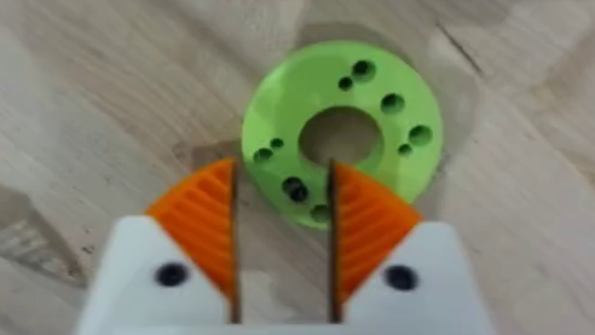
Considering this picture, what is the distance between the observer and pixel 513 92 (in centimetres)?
20.7

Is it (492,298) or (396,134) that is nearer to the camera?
(396,134)

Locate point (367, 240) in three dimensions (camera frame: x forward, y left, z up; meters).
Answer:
(0.137, -0.021, -0.022)

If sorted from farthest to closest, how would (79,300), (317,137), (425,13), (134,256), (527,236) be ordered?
(79,300) → (527,236) → (317,137) → (425,13) → (134,256)

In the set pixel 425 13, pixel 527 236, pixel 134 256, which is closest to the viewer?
pixel 134 256

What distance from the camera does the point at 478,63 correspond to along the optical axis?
202mm

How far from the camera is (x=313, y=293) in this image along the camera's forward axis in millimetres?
253

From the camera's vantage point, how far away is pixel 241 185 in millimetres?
226

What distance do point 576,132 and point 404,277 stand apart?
0.475ft

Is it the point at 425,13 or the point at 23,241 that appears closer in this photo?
the point at 425,13

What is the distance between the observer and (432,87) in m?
0.206

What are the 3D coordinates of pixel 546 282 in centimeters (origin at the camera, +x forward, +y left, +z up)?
(24.7, -13.4, -6.2)

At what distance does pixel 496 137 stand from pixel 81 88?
0.656ft

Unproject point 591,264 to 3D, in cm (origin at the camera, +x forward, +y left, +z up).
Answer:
(24.2, -15.5, -5.1)

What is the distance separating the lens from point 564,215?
0.759 ft

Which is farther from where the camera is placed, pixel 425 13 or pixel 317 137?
pixel 317 137

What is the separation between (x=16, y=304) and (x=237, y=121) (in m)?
0.181

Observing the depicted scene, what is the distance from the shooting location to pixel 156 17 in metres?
0.195

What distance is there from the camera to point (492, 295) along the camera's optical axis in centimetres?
25.1

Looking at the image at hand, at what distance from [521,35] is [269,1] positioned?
111mm

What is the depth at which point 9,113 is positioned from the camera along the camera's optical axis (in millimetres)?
213

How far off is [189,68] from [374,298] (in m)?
0.139

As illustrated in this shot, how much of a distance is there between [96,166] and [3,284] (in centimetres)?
10.4
